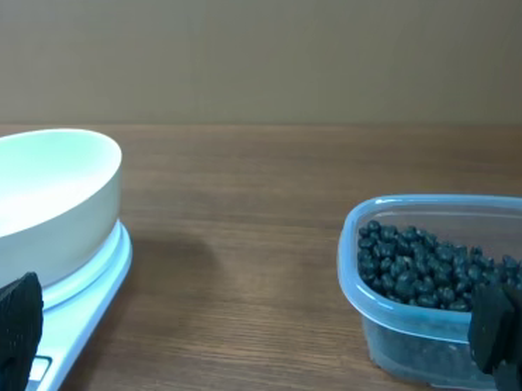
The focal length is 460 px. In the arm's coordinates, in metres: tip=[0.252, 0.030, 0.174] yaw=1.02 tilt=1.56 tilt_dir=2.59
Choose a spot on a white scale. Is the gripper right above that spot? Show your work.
White scale: at (79, 297)
Spot straight below the gripper: below the picture
Error right in the picture ~ -0.145 m
Error up in the picture ~ 0.174 m
Picture right, in the arm's axes = (cos(yaw), sin(yaw)) = (cos(1.02), sin(1.02)) = (0.523, 0.852)
Picture up, in the arm's axes = (-sin(yaw), cos(yaw)) = (-0.852, 0.523)
Move = error right * picture right + error up * picture up = -0.145 * (0.523, 0.852) + 0.174 * (-0.852, 0.523) = (-0.224, -0.033) m
Target = tip + move = (0.252, 0.030) + (-0.224, -0.033) = (0.028, -0.003) m
Distance to move = sqrt((-0.224)**2 + (-0.033)**2) = 0.226 m
Lined up (within 0.02 m)? 0.226 >= 0.02, so no
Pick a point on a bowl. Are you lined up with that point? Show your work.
Bowl: at (2, 213)
Spot straight below the gripper: below the picture
Error right in the picture ~ -0.237 m
Error up in the picture ~ 0.254 m
Picture right, in the arm's axes = (cos(yaw), sin(yaw)) = (cos(1.02), sin(1.02)) = (0.523, 0.852)
Picture up, in the arm's axes = (-sin(yaw), cos(yaw)) = (-0.852, 0.523)
Move = error right * picture right + error up * picture up = -0.237 * (0.523, 0.852) + 0.254 * (-0.852, 0.523) = (-0.340, -0.069) m
Target = tip + move = (0.252, 0.030) + (-0.340, -0.069) = (-0.088, -0.039) m
Distance to move = sqrt((-0.340)**2 + (-0.069)**2) = 0.347 m
Lined up (within 0.02 m)? 0.347 >= 0.02, so no
